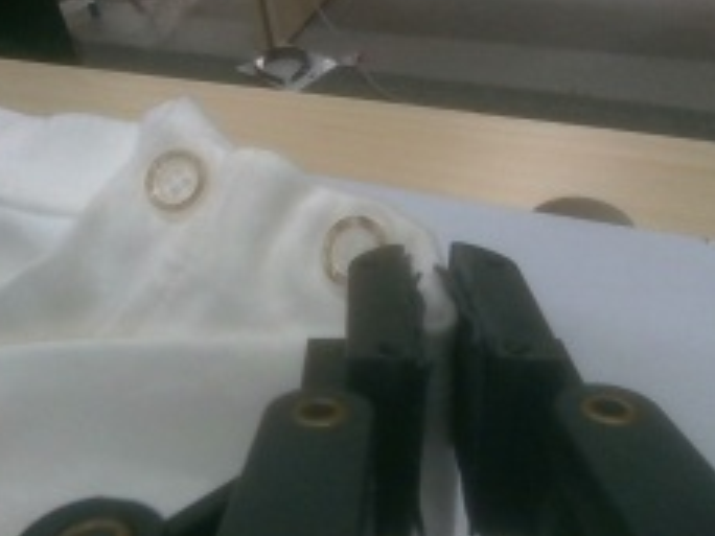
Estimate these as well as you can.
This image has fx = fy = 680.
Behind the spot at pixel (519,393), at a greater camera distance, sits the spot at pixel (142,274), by 0.062 meters.
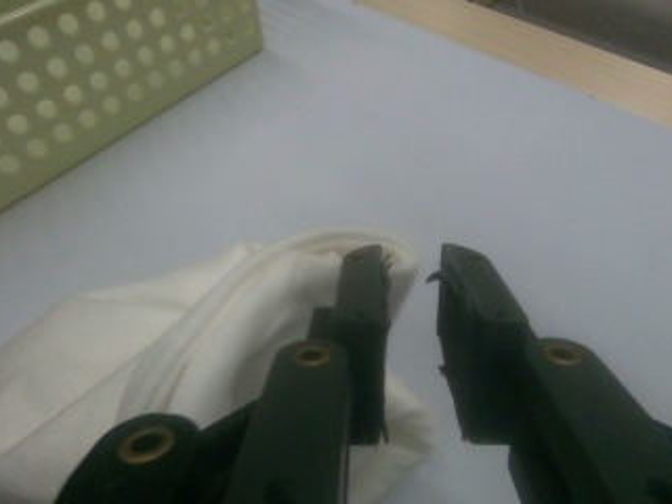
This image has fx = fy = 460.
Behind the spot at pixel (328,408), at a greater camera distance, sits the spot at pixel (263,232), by 0.179 meters.
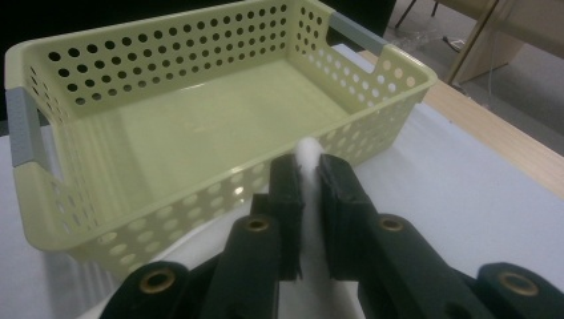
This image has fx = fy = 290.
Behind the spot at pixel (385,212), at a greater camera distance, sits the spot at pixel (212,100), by 0.081 meters.
